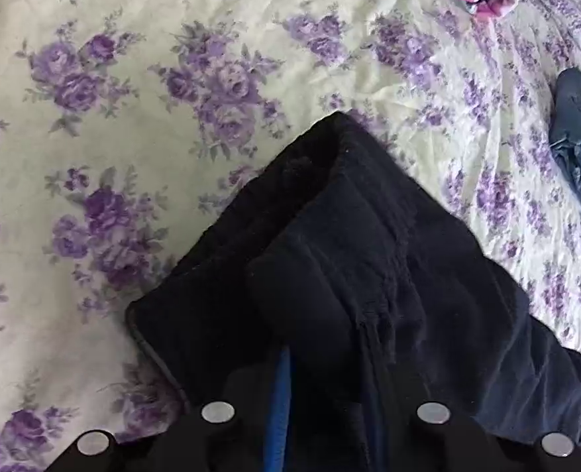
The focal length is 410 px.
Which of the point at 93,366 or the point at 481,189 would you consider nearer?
the point at 93,366

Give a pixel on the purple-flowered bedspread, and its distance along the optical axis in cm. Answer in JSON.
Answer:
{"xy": [30, 63], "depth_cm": 14.0}

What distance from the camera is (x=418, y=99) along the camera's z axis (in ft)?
0.894

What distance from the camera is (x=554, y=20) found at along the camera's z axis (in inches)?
20.72

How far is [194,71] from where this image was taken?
18.7 centimetres

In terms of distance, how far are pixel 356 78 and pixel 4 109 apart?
20.5cm

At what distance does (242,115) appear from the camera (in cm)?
19.9

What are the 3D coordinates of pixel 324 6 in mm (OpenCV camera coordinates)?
(21, -157, 246)

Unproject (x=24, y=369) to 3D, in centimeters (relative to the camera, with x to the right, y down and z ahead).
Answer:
(-10.0, 4.9, 12.2)

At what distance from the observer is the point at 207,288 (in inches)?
5.72

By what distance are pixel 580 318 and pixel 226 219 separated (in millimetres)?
466

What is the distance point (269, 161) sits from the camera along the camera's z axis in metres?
0.203

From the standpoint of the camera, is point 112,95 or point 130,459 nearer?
point 130,459

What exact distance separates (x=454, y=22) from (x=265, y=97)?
0.799ft

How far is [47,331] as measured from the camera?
13.0cm

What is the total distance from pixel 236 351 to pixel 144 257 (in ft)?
0.175

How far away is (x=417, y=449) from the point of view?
68mm
